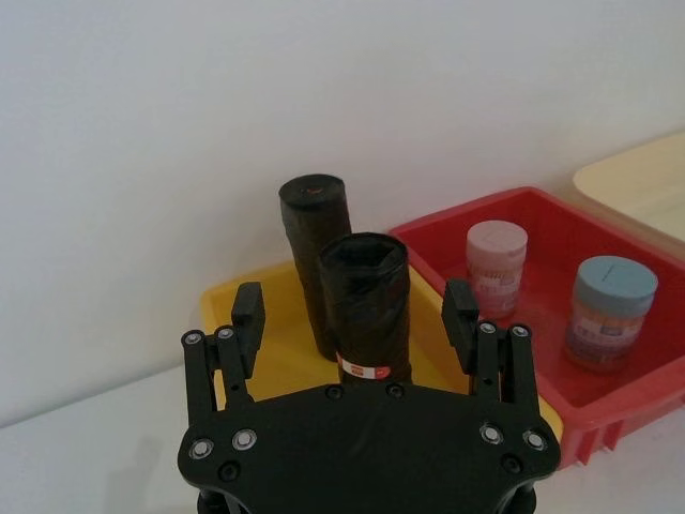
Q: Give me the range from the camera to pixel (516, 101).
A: 41.8 centimeters
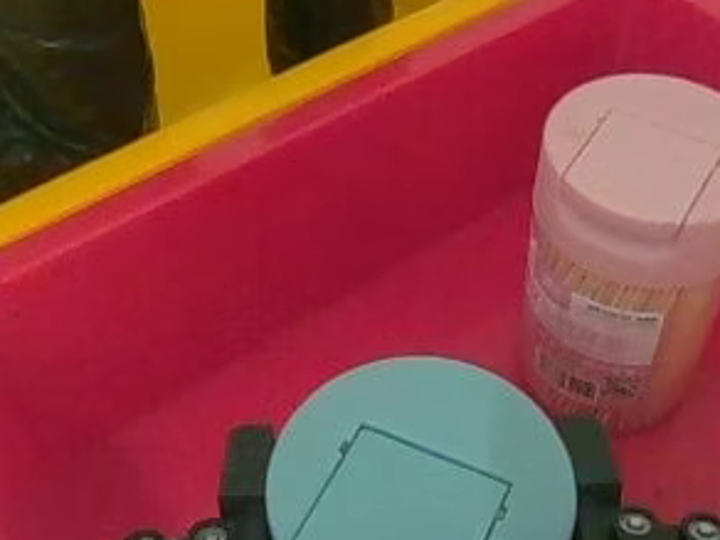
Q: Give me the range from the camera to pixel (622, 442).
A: 24.5 centimeters
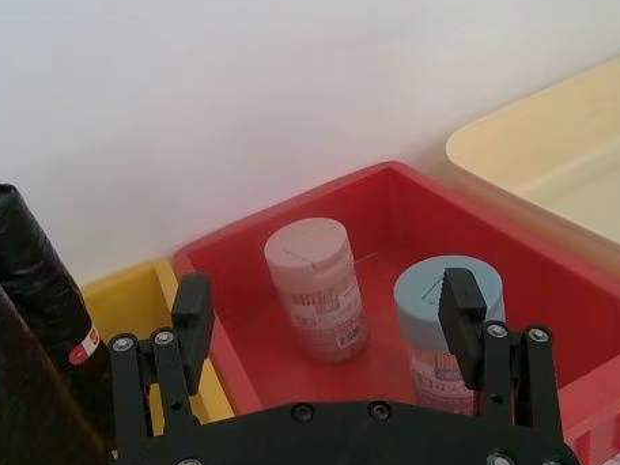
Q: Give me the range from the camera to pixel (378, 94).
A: 40.4 centimeters
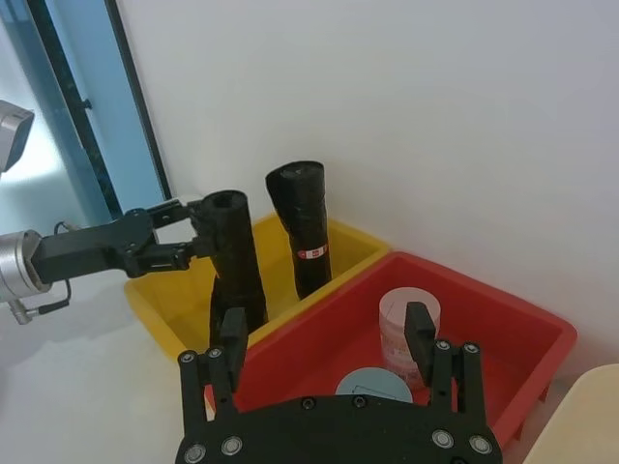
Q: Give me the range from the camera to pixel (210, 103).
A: 58.0 centimeters
